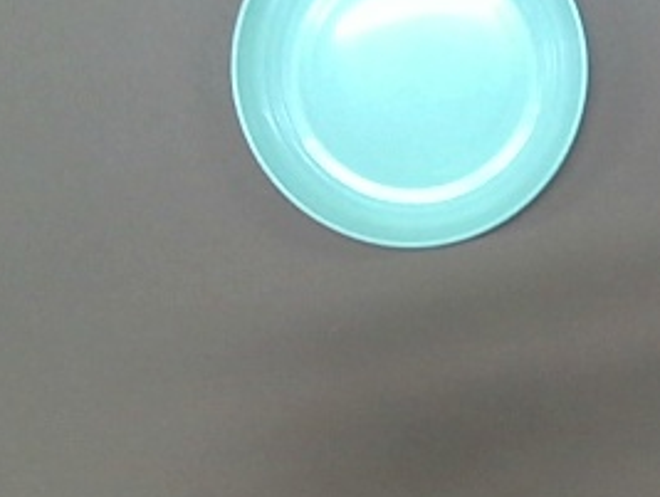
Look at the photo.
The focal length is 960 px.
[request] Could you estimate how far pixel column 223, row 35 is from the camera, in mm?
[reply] 564 mm
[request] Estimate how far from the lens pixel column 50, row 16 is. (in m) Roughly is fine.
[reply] 0.58 m
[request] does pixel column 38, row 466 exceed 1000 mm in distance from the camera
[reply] no
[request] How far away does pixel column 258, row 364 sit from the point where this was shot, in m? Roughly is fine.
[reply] 0.60 m
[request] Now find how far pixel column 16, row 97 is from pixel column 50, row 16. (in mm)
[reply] 53 mm
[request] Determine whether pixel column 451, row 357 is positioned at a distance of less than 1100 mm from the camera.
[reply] yes
